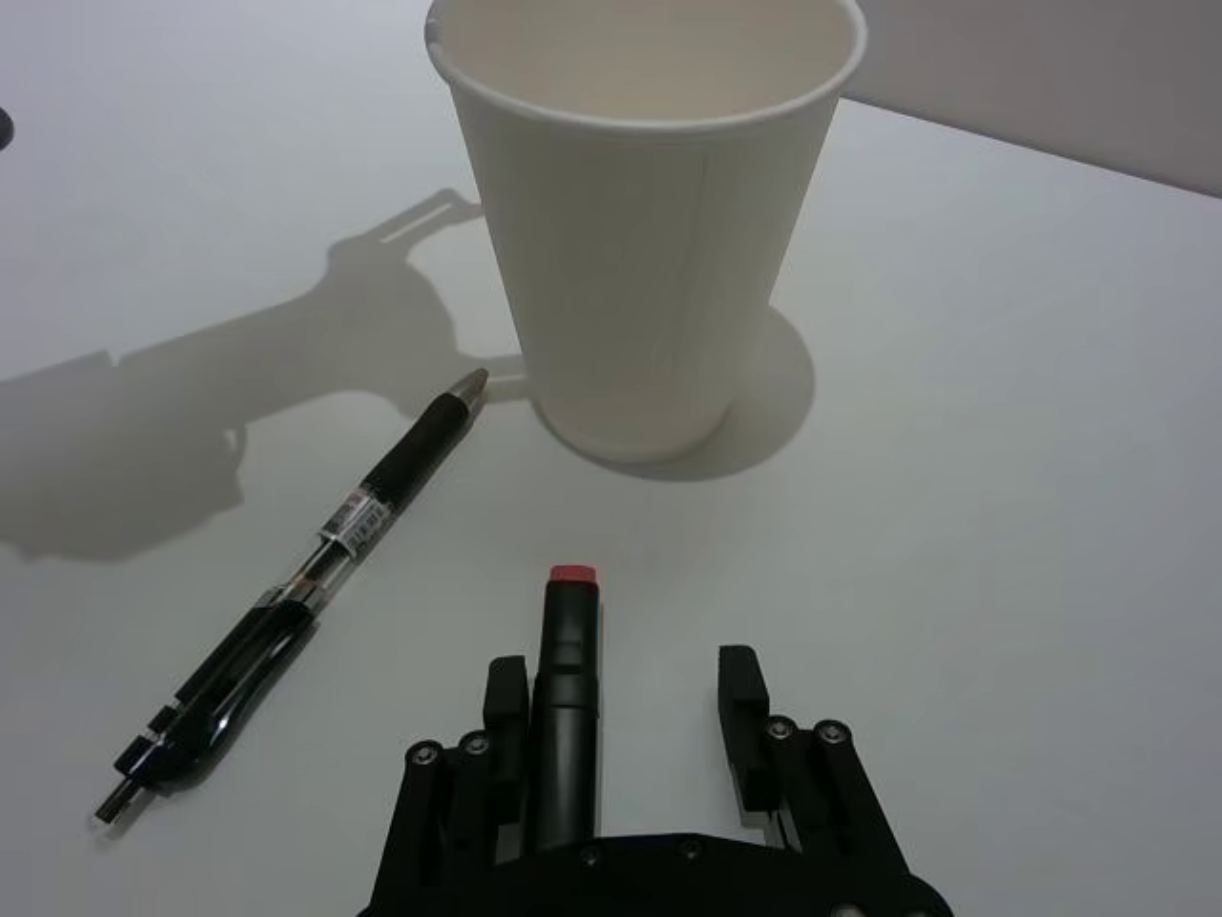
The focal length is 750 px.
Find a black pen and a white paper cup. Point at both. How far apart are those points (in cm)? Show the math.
Black pen: at (172, 755), depth ~ 16.7 cm
White paper cup: at (642, 134), depth ~ 12.3 cm
Offset across the image ~ 15.8 cm
Depth offset = 16.7 - 12.3 = 4.4 cm
Total distance = sqrt(offset across the image**2 + depth offset**2) = sqrt(15.8**2 + 4.4**2) = 16.4 cm
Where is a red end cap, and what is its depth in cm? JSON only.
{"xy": [569, 572], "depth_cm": 20.0}
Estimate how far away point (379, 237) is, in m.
0.294
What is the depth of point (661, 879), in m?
0.103
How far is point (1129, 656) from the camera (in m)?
0.195
